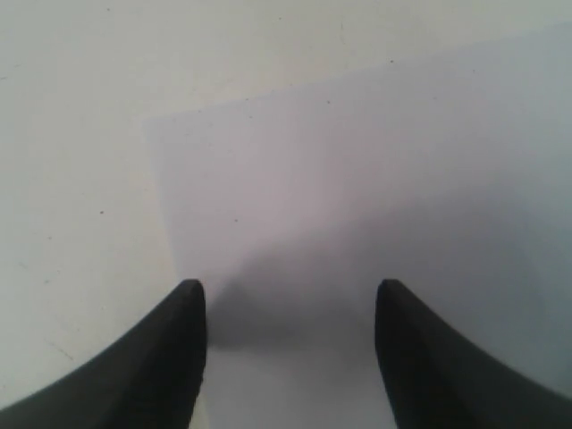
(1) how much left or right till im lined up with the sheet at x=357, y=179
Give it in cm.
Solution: right 2.2
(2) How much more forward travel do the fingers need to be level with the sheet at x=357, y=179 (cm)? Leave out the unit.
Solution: 3.1
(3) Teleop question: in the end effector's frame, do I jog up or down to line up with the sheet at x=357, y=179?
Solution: up
